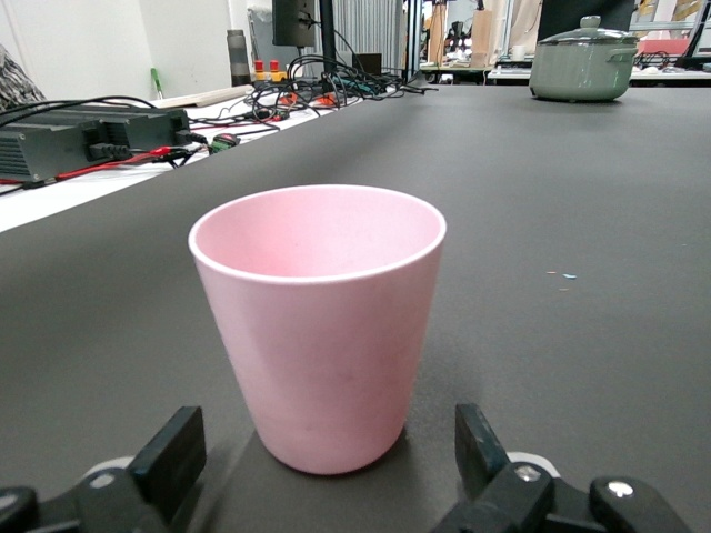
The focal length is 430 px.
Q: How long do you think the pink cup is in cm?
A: A ruler laid along the pink cup would read about 10 centimetres.
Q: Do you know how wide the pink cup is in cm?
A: The pink cup is roughly 6 centimetres across.
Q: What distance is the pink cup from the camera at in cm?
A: The distance between the lens and the pink cup is 10 centimetres.
